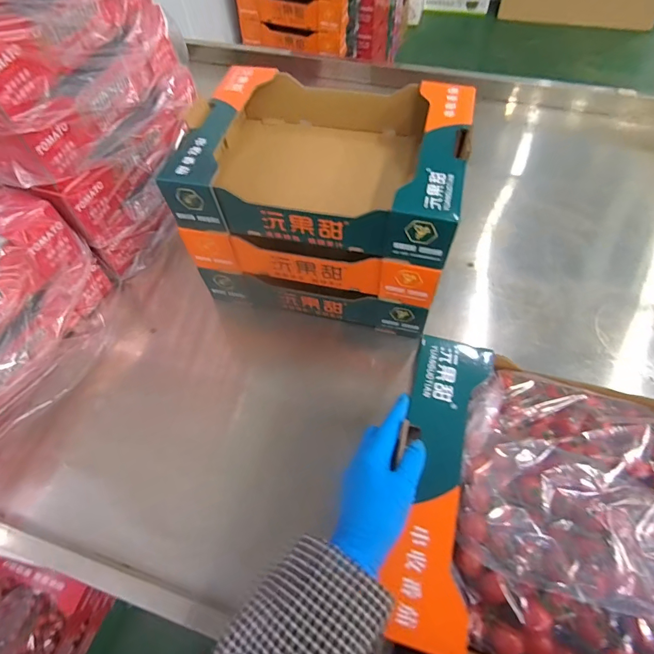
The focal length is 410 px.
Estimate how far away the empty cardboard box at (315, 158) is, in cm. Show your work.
Edge pixels: (159, 172), (462, 200)
Real span ~ 45.7 cm
Span in pixels = sqrt((462 - 159)**2 + (200 - 172)**2) = 304 px
Distance from the camera = focal length * real span / span in pixels = 410 * 45.7 / 304 = 61.6 cm
